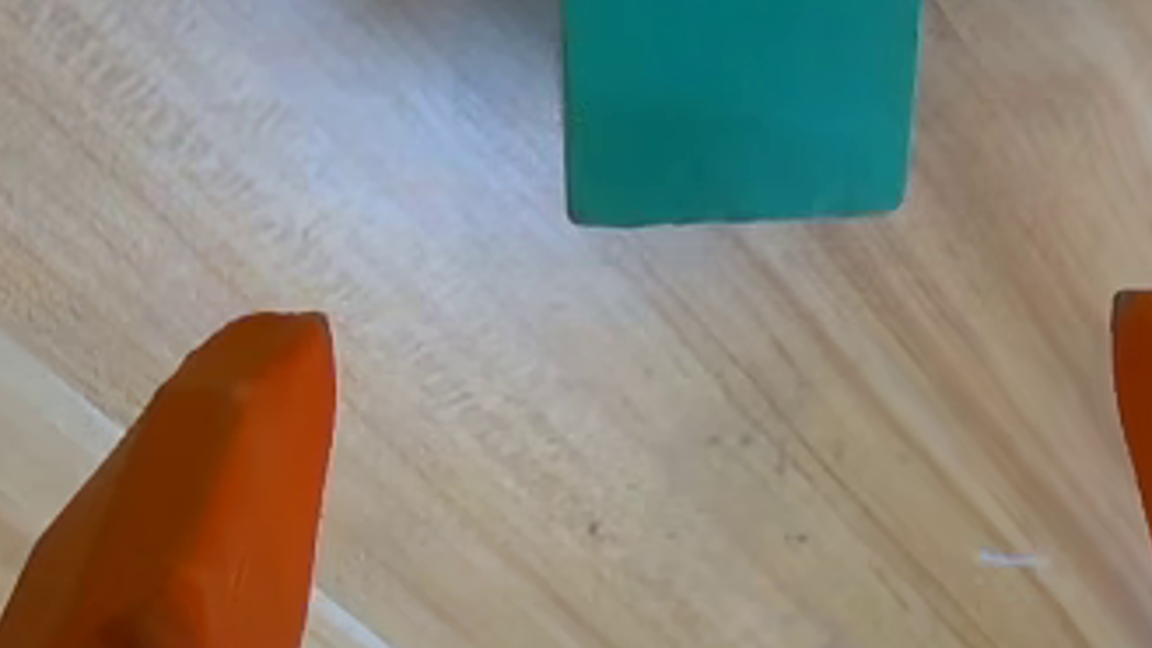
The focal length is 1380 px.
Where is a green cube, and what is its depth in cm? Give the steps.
Location: (740, 8)
Endpoints: (561, 17), (919, 17)
Size in the image = 919 − 561 = 358 px
Real size ≈ 4.0 cm
Depth = focal length × real size / size in the image = 1380 × 4.0 / 358 = 15.4 cm
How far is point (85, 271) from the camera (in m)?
0.20
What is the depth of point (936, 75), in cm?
20.1
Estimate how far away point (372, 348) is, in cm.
21.5
